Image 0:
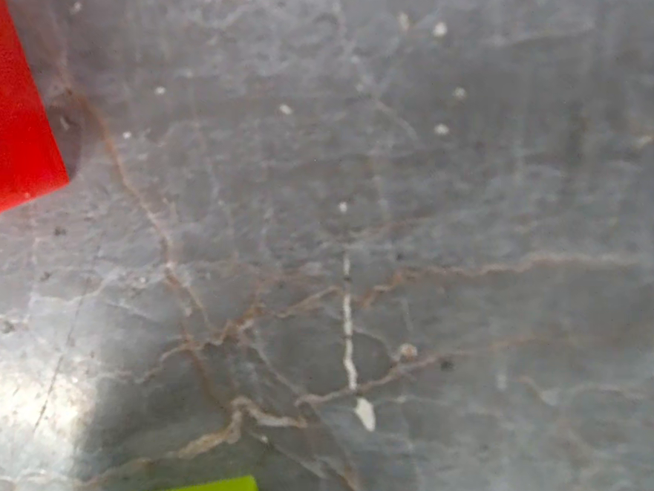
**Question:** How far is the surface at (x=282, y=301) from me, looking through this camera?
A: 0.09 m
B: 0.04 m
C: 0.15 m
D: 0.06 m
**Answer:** A

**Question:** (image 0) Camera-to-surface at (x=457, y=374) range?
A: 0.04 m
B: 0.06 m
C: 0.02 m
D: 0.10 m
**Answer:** D

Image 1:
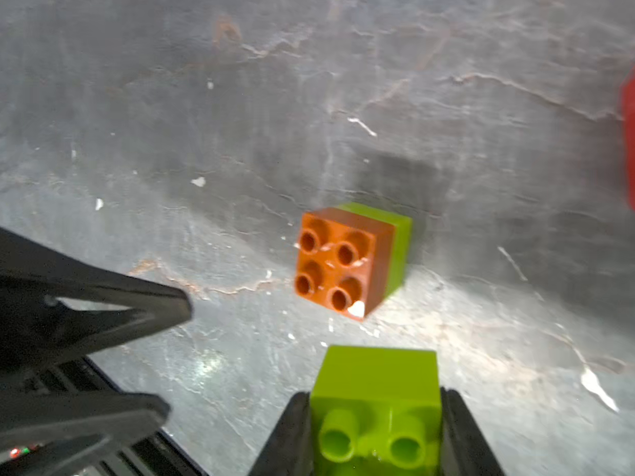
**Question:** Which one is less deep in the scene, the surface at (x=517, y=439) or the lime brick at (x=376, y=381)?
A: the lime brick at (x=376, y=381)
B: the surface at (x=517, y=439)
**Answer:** A

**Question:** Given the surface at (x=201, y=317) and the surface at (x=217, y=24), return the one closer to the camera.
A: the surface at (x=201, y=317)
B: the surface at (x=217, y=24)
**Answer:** B

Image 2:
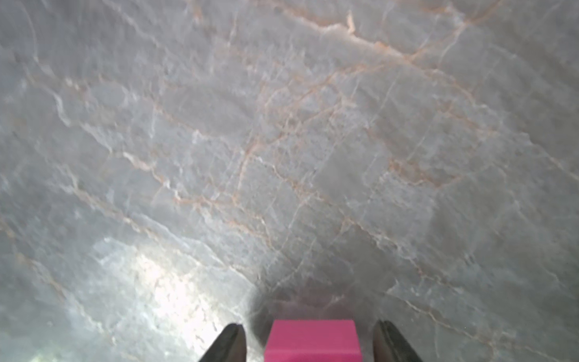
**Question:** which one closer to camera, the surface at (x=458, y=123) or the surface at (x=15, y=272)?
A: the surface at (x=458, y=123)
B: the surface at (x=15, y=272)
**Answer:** A

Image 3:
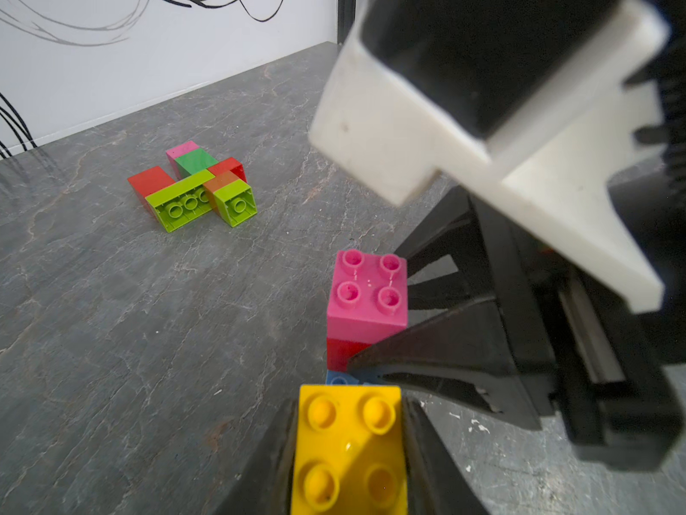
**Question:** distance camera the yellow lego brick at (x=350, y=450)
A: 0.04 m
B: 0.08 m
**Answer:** B

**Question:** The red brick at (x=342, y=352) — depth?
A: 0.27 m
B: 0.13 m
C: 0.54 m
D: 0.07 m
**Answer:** B

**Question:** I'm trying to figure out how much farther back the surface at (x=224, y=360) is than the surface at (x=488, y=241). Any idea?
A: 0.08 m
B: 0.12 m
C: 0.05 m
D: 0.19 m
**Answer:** B

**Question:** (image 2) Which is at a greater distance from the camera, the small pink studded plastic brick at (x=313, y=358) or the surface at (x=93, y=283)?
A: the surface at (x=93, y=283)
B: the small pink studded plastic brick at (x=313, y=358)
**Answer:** A

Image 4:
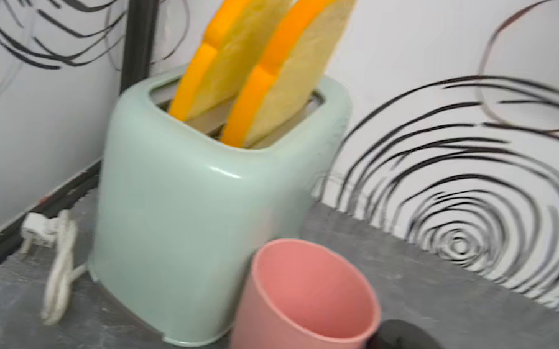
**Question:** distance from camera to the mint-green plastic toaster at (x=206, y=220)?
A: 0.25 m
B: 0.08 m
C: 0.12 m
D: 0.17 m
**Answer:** A

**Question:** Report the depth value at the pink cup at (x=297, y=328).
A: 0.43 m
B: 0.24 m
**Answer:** B

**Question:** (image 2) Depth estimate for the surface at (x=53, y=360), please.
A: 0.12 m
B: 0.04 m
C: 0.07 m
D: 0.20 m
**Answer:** A

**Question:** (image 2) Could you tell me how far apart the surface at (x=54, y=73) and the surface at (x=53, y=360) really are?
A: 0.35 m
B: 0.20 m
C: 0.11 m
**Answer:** C

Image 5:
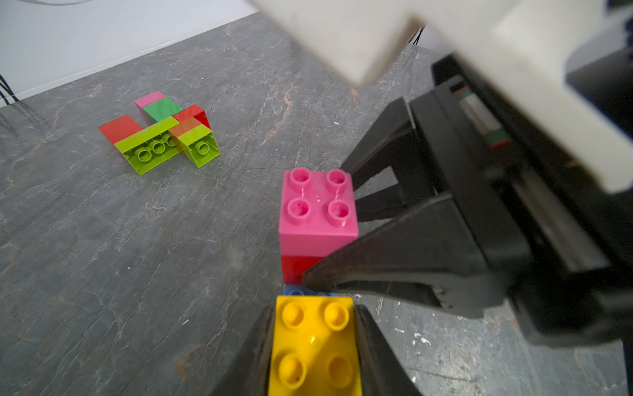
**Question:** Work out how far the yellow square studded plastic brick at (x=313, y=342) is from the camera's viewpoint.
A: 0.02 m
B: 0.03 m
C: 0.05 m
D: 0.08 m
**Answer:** D

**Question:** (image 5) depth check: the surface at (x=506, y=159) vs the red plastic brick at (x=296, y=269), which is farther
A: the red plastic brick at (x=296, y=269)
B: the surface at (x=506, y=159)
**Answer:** A

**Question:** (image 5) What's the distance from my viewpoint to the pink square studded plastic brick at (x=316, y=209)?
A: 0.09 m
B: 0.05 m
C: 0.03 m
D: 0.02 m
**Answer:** A

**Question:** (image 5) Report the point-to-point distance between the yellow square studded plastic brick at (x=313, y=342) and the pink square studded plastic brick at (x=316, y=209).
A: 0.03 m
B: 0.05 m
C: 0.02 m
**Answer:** B

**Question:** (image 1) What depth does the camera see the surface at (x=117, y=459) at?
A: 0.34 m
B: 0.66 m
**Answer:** A

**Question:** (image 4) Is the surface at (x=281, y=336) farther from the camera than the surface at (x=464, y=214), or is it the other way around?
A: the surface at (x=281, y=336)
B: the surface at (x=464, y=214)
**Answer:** B

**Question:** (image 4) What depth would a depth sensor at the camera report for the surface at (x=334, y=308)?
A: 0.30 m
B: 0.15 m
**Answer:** A

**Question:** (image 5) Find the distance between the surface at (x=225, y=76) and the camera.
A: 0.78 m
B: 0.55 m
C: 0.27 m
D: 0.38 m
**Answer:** D

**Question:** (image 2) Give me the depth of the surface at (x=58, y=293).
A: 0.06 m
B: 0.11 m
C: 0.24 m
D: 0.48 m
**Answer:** B

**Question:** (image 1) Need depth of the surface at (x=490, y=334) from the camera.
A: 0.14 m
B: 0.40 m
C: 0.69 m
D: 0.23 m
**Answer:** A

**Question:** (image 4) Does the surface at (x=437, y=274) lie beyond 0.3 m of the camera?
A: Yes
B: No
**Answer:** A

